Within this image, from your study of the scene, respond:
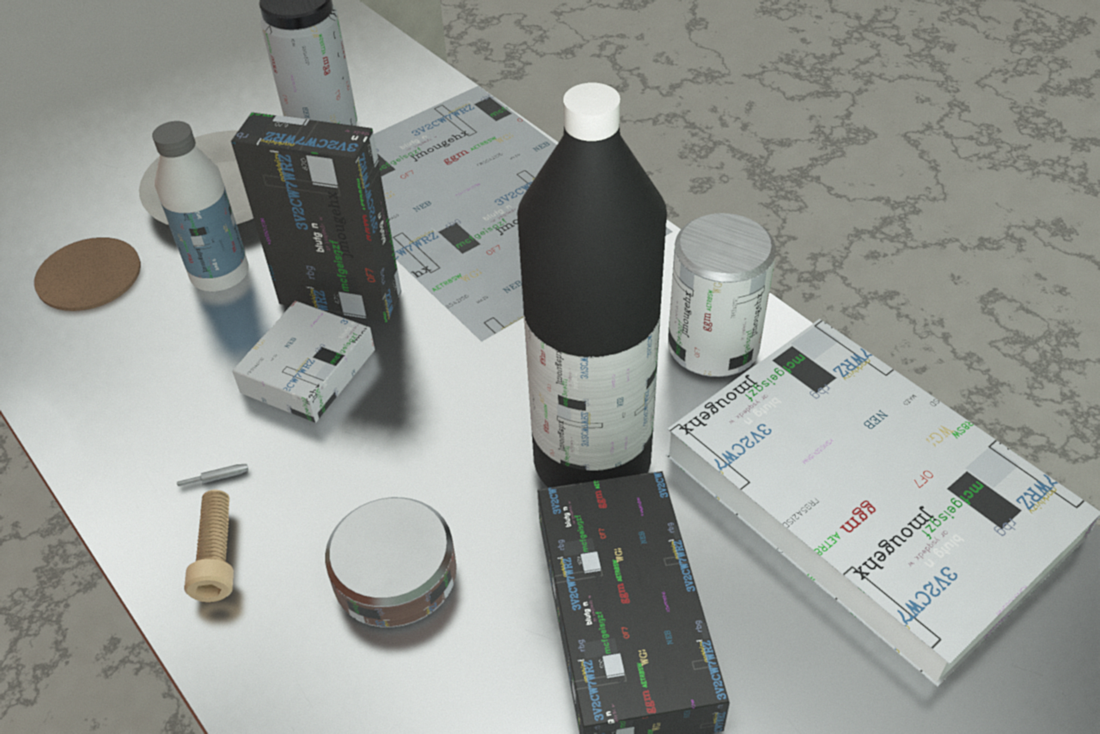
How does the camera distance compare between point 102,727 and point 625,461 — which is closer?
point 625,461

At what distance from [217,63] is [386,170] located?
0.277 meters

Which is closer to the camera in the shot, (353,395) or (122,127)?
(353,395)

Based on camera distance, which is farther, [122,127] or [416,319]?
[122,127]

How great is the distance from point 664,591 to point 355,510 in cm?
21.6

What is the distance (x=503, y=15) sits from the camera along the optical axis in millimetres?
2998

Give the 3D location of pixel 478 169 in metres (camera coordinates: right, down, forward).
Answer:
(-0.068, -0.187, 1.055)

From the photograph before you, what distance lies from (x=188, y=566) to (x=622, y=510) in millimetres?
291

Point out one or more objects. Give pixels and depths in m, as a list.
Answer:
- book [882,495]: 0.754 m

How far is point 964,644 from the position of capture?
679mm

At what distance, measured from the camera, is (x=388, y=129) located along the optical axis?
1.102m

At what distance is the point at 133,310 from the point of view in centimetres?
94.1

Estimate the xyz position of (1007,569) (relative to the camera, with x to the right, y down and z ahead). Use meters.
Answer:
(0.293, 0.130, 0.713)

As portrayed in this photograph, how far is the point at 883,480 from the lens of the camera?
76.3 cm

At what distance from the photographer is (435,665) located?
0.715 m

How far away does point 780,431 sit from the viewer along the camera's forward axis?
79.4 cm

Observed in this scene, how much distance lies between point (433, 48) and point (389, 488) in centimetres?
187.0

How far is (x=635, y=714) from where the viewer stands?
0.646 m
